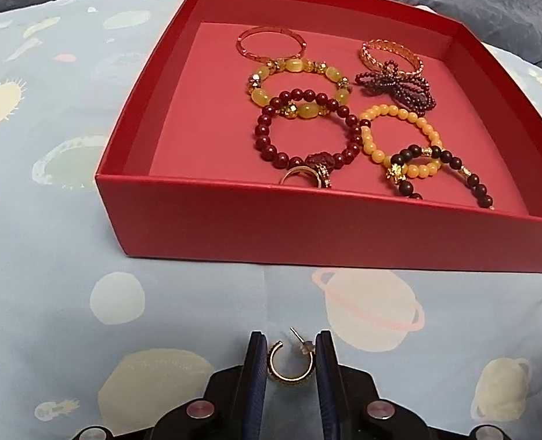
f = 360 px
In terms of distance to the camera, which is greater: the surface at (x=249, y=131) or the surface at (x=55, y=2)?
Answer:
The surface at (x=55, y=2).
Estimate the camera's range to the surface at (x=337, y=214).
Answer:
It's 4.8 inches away.
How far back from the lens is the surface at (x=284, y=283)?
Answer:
Roughly 5.8 inches from the viewpoint.
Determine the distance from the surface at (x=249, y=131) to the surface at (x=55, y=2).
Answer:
It comes to 14.1 inches.
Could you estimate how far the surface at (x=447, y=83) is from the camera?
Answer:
10.8 inches, roughly.
